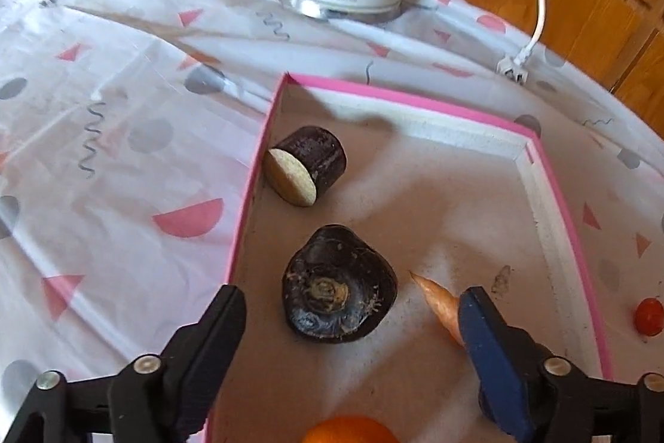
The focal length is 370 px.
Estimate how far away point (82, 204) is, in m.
0.163
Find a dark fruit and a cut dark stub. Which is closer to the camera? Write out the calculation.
Dark fruit: pixel (339, 287), depth ≈ 14.5 cm
Cut dark stub: pixel (309, 160), depth ≈ 17.3 cm
Compare the depths: 14.5 < 17.3
Closer: dark fruit
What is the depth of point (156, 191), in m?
0.183
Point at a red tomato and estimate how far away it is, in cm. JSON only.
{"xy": [651, 314], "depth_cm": 19.6}
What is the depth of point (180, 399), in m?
0.062
